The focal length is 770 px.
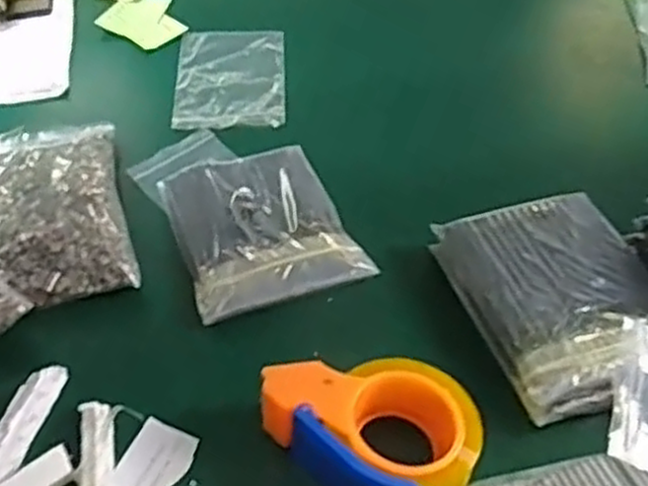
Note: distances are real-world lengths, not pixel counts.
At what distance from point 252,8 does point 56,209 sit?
464 millimetres

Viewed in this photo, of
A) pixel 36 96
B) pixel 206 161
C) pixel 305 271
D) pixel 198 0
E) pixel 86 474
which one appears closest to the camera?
pixel 86 474

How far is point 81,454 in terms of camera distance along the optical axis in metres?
0.543

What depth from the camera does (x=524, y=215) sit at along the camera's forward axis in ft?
2.263

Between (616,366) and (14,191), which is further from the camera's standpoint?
(14,191)

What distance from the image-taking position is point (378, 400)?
1.839 feet

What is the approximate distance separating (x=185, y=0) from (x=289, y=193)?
1.414 feet

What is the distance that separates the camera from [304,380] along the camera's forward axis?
54.1 cm

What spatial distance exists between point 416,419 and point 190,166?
0.347 metres

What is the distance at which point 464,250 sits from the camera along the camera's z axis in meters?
0.659

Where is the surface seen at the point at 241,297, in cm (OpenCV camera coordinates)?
(-7.0, 4.6, 65.0)

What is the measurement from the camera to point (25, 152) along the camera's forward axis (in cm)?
74.2

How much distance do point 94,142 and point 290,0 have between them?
1.359 feet

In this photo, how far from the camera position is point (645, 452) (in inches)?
20.31

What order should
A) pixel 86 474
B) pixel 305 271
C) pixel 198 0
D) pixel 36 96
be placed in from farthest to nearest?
pixel 198 0
pixel 36 96
pixel 305 271
pixel 86 474

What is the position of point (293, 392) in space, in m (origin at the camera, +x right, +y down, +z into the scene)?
(-0.021, 0.103, 0.534)

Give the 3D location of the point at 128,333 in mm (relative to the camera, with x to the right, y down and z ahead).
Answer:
(-164, 76, 639)

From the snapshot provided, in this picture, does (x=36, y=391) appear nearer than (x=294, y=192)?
Yes

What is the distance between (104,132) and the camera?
78.8 centimetres

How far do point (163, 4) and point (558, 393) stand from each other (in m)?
0.722

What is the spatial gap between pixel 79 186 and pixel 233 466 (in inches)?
11.92

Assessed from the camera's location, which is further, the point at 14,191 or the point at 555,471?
the point at 14,191

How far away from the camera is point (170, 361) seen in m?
0.646
